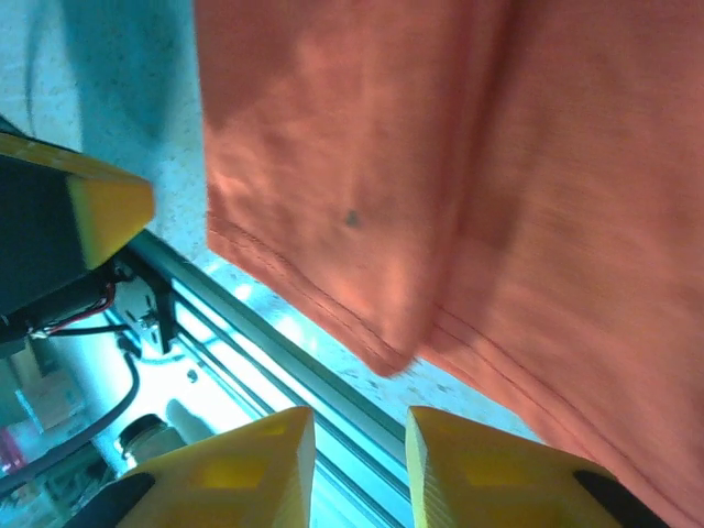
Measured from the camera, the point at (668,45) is 8.0 centimeters away.
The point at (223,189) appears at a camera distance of 19.0 centimeters.
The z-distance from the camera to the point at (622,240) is 10.1 centimeters.
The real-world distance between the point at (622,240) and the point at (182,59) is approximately 18.5 centimeters.
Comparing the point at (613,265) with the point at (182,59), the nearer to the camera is the point at (613,265).
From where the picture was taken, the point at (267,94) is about 16.0 centimeters away.
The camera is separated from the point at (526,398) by 13.5 centimeters.
